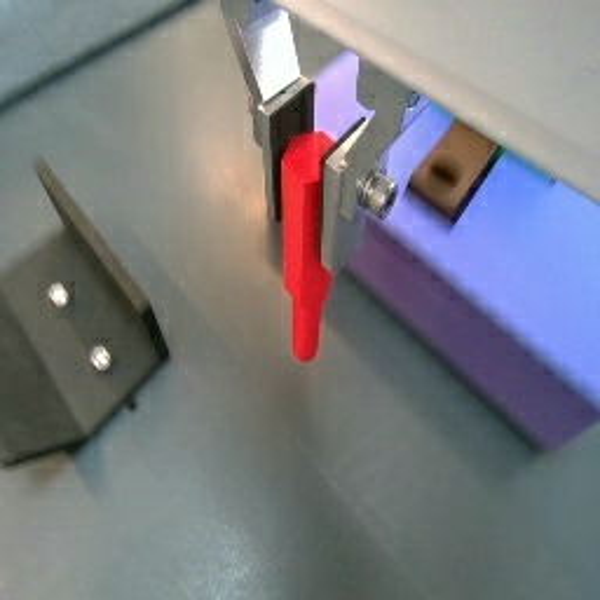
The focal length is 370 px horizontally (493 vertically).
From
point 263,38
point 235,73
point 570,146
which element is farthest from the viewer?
point 235,73

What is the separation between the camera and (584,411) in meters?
0.177

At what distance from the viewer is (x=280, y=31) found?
12.7cm

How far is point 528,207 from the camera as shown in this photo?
222 millimetres

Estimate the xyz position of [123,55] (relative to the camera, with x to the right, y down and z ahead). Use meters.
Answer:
(-0.175, -0.189, 0.373)

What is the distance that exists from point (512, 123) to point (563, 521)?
0.683 ft

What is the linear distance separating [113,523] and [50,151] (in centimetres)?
24.6

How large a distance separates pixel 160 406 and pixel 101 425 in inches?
1.29

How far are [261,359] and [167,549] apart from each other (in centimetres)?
9.3

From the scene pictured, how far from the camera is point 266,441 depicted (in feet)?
0.693

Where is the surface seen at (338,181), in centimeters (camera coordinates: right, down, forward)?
(1.5, -2.8, 11.8)

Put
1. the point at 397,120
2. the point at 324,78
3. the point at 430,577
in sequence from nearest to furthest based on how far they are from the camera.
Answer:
the point at 397,120
the point at 430,577
the point at 324,78

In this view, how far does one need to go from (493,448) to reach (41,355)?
0.275m

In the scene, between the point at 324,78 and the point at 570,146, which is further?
the point at 324,78

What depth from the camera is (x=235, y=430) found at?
21.4cm

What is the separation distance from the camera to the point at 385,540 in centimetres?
19.1

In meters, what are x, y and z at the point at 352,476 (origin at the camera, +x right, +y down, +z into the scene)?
(0.033, 0.074, 0.204)

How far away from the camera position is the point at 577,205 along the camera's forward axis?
0.736 feet

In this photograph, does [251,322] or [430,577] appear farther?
[251,322]

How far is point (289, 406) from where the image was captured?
221 millimetres

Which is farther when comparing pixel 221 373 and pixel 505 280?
pixel 221 373

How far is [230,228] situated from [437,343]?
159 millimetres

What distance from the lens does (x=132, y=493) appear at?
0.646ft
